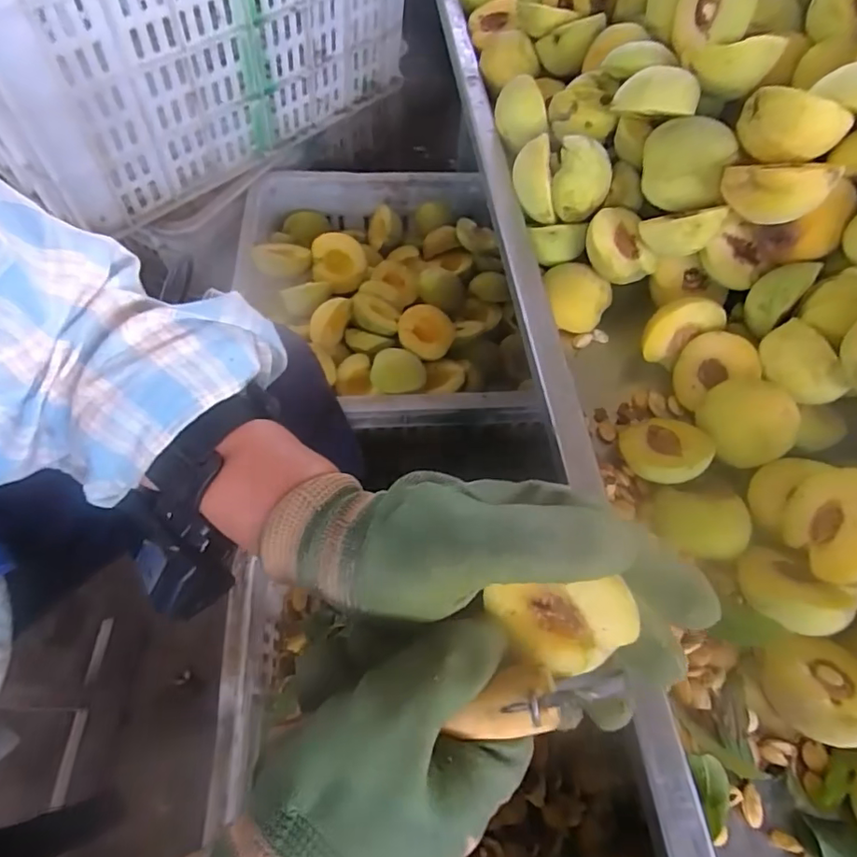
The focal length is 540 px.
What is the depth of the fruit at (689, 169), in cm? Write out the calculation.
Opposite edges: (642, 159), (737, 159)
True size ≈ 6.6 cm
Apparent size = 737 − 642 = 95 px
Distance from the camera = focal length × true size ÷ apparent size = 540 × 6.6 ÷ 95 = 37.5 cm
